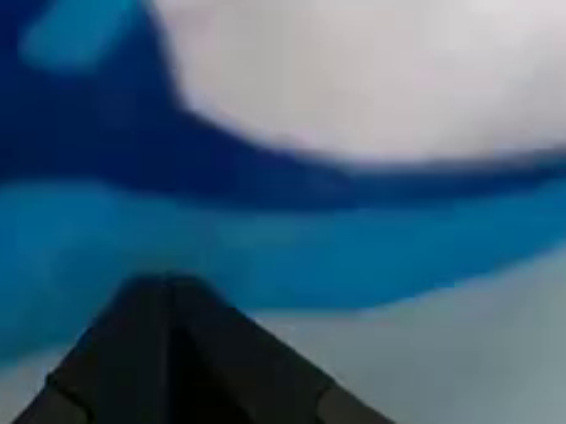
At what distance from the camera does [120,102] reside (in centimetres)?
11.3

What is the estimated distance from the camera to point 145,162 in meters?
0.114

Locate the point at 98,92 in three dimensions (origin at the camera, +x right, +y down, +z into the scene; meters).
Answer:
(-0.026, -0.017, 0.112)

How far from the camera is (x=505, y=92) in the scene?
12.6cm

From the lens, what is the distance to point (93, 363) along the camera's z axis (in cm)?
7.6

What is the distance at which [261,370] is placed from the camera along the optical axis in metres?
0.078

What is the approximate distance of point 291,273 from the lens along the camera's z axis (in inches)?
4.68

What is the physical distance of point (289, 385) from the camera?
76 mm

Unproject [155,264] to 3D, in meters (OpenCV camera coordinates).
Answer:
(-0.018, 0.007, 0.114)

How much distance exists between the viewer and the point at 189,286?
3.94 inches

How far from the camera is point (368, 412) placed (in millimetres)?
72
